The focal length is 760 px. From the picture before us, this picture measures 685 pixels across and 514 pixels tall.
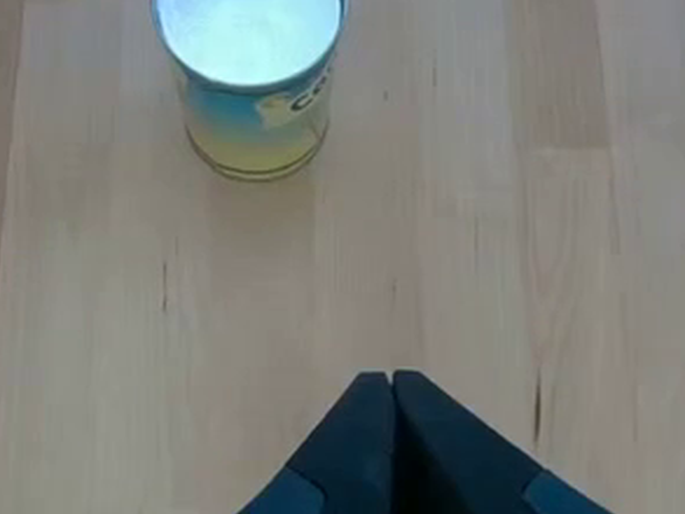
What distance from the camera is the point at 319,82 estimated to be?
0.928ft

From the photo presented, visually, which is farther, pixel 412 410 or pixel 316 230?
pixel 316 230

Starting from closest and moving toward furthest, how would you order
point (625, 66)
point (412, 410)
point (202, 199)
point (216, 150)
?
1. point (412, 410)
2. point (216, 150)
3. point (202, 199)
4. point (625, 66)

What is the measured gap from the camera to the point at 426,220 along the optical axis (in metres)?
0.352

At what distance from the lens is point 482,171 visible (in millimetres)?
360

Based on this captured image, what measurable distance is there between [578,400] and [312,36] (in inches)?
7.70

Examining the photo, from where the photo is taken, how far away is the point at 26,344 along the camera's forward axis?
1.065ft

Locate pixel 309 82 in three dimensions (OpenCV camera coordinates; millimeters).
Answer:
(-12, -62, 273)

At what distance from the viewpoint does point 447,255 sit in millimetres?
349

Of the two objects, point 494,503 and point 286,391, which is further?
point 286,391

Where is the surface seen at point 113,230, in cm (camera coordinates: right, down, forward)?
(-10.4, -1.2, 34.0)

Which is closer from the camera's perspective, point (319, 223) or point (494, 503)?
point (494, 503)

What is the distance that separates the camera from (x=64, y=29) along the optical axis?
362mm

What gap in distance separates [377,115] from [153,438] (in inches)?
7.08

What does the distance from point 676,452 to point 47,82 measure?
1.093 feet

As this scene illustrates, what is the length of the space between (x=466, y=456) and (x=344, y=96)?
0.995ft

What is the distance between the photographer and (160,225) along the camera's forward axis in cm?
34.2

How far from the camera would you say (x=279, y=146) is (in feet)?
1.025

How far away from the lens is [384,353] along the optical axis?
1.103ft

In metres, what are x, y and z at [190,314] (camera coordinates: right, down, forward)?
(-0.068, 0.026, 0.334)

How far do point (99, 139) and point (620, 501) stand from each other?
0.284 metres

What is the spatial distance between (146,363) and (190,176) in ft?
0.288

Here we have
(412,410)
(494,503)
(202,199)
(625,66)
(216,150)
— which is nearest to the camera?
(494,503)
